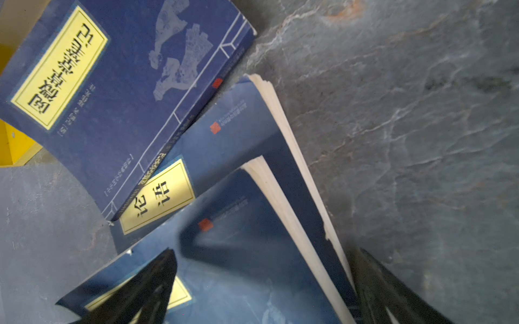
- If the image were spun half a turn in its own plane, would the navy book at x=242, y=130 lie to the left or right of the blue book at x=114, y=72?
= left
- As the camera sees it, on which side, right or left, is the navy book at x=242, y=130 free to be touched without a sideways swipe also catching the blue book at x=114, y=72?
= right
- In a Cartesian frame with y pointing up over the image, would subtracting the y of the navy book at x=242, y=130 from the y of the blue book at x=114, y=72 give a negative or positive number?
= positive
